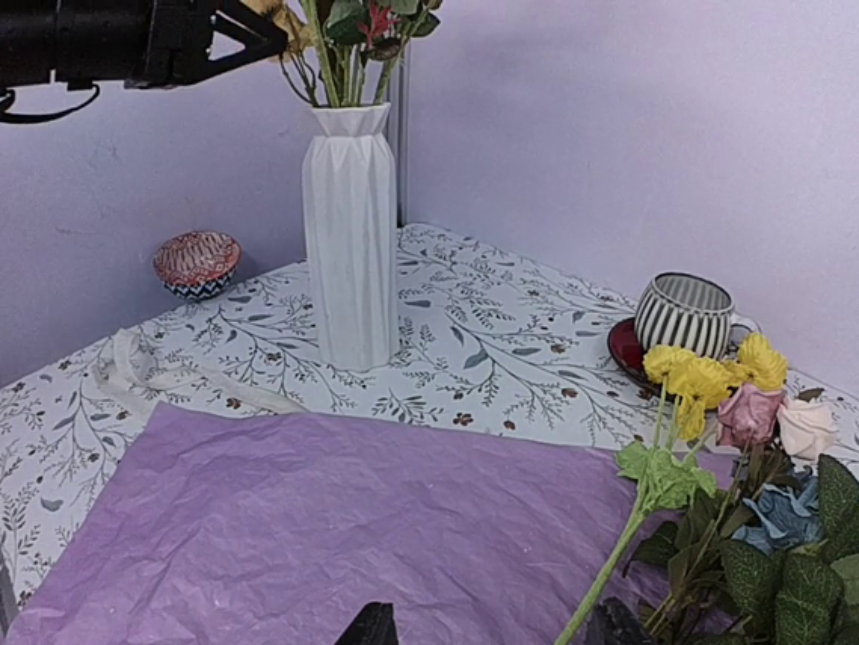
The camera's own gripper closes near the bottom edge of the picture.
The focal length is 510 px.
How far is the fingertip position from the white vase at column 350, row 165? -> About 36 centimeters.
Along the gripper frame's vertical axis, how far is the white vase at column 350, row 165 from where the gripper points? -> 7 centimeters up.
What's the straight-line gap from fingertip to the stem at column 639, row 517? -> About 24 centimeters.
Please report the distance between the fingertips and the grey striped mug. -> About 41 centimeters.
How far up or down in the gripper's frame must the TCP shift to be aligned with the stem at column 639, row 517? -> 14 centimeters down.
